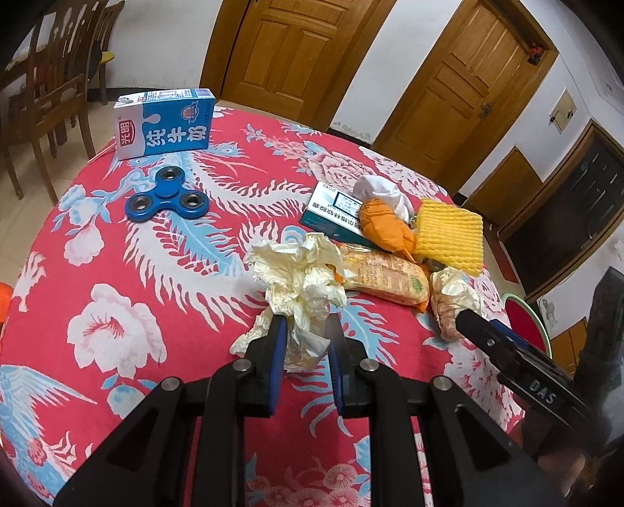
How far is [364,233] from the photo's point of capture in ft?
0.656

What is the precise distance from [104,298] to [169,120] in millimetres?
179

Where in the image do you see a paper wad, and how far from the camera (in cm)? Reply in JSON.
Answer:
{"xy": [300, 281], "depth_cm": 11.6}

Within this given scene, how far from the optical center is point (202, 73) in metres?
1.142

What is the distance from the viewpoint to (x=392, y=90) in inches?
49.66

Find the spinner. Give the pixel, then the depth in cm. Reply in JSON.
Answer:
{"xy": [168, 193], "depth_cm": 16.8}

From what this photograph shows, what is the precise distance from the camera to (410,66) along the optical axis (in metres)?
1.091

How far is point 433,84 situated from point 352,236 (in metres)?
1.973

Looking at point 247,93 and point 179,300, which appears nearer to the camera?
point 179,300

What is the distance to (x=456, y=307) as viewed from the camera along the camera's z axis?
17.2cm

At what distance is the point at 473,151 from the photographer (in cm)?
161.4

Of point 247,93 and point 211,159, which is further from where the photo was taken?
point 247,93

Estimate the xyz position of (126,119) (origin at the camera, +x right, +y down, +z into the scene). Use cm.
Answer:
(-17.5, -13.3, 15.1)

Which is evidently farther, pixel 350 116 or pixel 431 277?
pixel 350 116

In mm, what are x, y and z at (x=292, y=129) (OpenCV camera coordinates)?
(-25, -199, 334)

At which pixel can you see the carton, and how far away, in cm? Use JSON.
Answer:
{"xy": [164, 123], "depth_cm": 18.1}

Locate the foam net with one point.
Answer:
(449, 234)

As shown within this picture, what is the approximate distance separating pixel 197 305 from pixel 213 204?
94 millimetres

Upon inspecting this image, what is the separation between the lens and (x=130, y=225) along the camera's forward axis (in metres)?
0.149

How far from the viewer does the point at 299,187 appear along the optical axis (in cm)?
24.7

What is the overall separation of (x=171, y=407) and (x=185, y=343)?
8.0 cm
